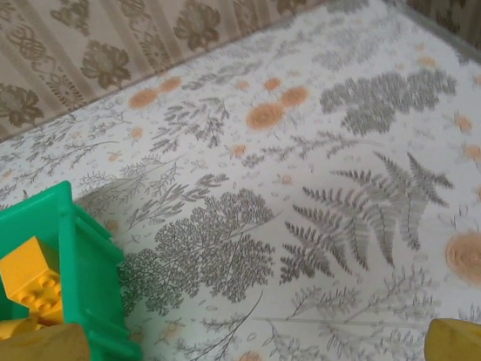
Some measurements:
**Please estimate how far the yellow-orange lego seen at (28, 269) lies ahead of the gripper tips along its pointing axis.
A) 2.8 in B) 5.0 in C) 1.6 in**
B)

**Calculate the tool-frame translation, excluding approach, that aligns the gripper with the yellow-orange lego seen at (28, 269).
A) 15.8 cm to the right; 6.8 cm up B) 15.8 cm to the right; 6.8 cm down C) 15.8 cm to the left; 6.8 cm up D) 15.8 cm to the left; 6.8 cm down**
D)

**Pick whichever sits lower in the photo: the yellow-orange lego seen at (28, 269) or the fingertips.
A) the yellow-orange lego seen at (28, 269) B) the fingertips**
B)

